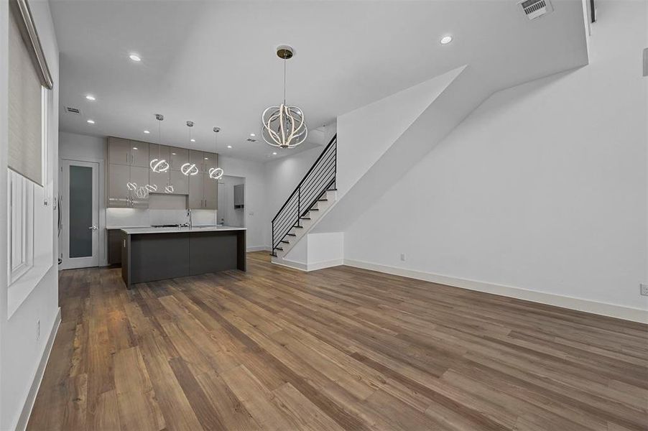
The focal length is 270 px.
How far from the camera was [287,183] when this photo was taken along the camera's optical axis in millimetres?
8531

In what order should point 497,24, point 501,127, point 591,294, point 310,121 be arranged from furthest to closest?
point 310,121 > point 501,127 > point 591,294 > point 497,24

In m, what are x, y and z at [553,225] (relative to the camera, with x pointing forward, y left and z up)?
(3.64, -3.10, -0.13)

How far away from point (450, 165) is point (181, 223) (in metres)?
7.05

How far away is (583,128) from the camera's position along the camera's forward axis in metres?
3.41

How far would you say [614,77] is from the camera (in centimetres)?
321

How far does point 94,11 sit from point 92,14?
0.06 meters

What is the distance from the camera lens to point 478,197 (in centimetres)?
434

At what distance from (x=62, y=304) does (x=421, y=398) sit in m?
4.63

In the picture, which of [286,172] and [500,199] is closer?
[500,199]

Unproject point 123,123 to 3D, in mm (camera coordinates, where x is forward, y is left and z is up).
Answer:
(5484, 4071, 1879)

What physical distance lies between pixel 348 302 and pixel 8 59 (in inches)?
145

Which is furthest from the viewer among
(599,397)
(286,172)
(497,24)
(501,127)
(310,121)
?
(286,172)

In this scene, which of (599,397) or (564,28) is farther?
(564,28)

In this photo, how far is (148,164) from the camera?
683 cm

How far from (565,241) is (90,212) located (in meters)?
9.11

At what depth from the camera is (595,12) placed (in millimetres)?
3336

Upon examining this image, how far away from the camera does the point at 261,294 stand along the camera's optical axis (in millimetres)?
4125

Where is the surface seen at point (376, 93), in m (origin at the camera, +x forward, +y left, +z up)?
(4.23, -0.82, 1.92)

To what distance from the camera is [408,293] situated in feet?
13.8

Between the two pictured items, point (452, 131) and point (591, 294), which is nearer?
point (591, 294)

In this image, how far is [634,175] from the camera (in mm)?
3100

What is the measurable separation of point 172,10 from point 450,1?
255 centimetres
